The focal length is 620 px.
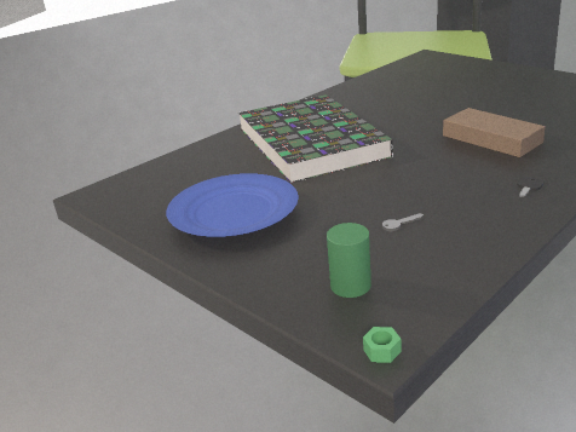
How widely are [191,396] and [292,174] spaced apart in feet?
2.487

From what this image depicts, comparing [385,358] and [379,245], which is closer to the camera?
[385,358]

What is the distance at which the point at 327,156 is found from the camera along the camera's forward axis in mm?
769

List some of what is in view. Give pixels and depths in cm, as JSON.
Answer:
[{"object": "book", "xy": [314, 137], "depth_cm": 81.8}, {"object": "nut", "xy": [381, 350], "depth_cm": 47.3}, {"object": "cylinder", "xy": [349, 259], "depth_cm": 53.4}, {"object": "box", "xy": [494, 132], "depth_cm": 78.3}]

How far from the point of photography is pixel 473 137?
0.809m

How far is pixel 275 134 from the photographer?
0.837 m

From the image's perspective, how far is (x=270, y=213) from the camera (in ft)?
2.264

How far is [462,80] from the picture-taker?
105.0 cm

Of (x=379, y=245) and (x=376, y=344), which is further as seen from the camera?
(x=379, y=245)

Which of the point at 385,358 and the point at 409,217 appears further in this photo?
the point at 409,217

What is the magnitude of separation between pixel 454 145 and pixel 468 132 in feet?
0.085

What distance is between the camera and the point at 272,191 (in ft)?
2.387

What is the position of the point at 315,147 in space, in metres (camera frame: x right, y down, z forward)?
(0.035, -0.088, 0.790)

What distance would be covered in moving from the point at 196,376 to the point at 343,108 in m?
0.764

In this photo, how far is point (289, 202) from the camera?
69.3 cm

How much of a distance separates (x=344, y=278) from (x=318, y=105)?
43.7cm

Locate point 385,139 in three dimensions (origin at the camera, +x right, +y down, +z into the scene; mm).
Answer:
(125, -98, 790)

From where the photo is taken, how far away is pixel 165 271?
64.1 centimetres
